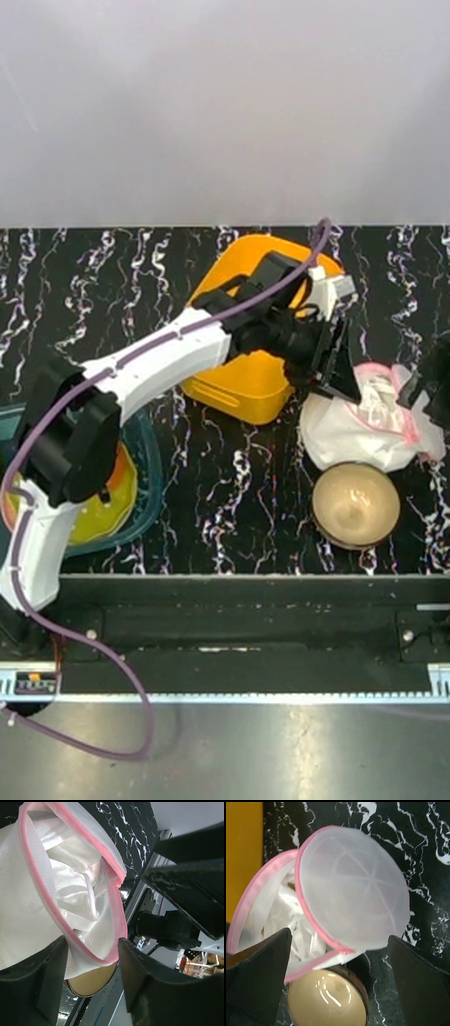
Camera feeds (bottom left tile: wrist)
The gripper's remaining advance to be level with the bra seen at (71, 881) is 7.8 cm.
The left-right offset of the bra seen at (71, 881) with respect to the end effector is 2.5 cm to the left.
